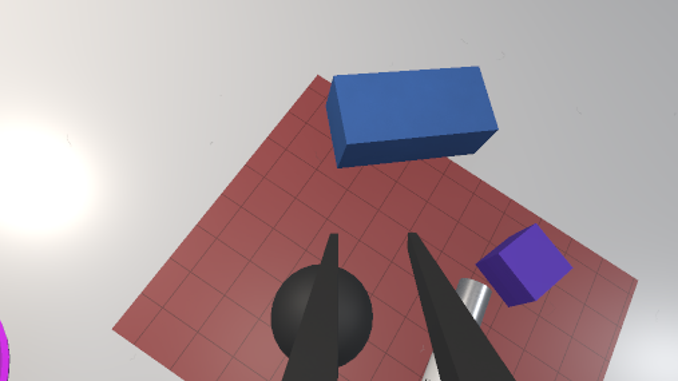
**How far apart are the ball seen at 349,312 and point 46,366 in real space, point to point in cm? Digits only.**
17.0

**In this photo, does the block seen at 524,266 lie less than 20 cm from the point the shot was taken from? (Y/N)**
N

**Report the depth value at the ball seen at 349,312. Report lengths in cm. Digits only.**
24.9

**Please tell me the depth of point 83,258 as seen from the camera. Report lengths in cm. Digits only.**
29.1

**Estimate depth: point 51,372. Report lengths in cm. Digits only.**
26.9

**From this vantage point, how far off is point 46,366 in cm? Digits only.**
27.0

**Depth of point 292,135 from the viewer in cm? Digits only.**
33.7

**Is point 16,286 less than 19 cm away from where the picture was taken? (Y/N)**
N

